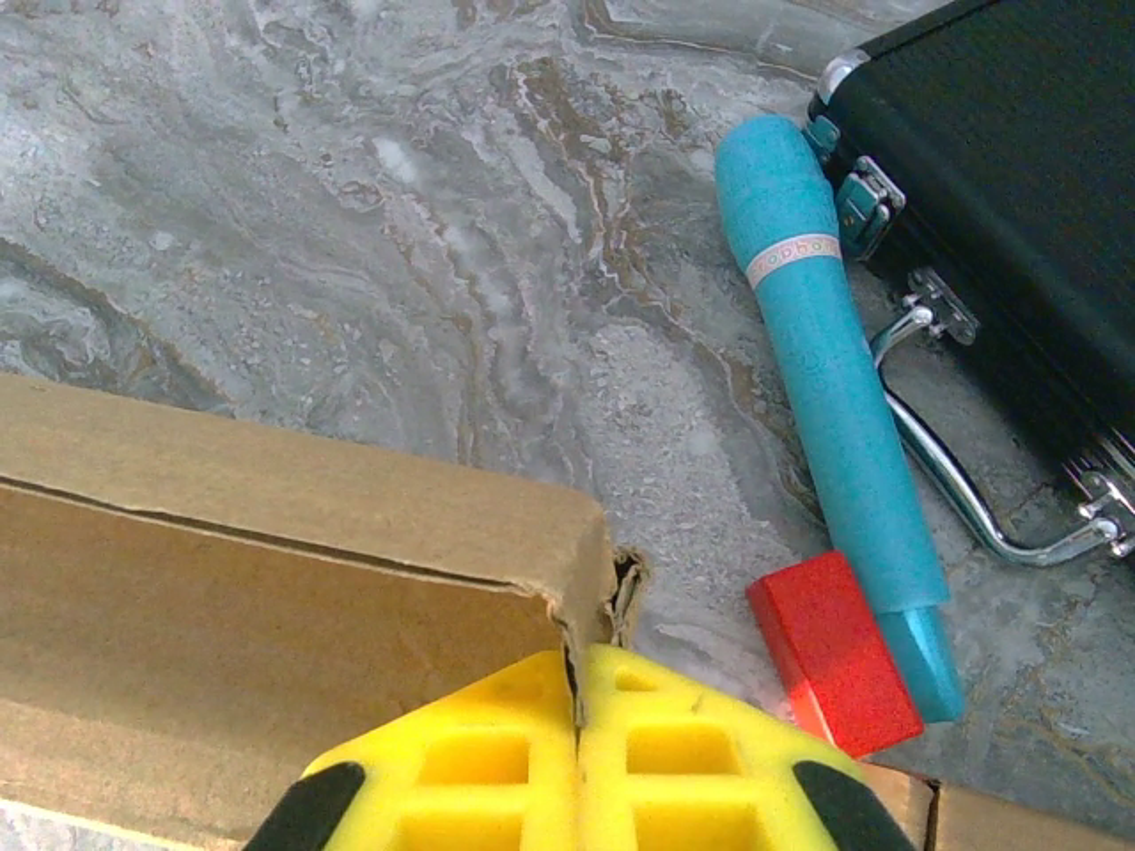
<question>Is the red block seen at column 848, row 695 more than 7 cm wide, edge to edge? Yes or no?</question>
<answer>No</answer>
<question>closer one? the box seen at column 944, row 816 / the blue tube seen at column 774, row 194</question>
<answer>The box</answer>
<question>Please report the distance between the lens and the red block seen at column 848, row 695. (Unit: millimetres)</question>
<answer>214 mm</answer>
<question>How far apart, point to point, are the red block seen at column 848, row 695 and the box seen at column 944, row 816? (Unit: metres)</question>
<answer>0.040 m</answer>
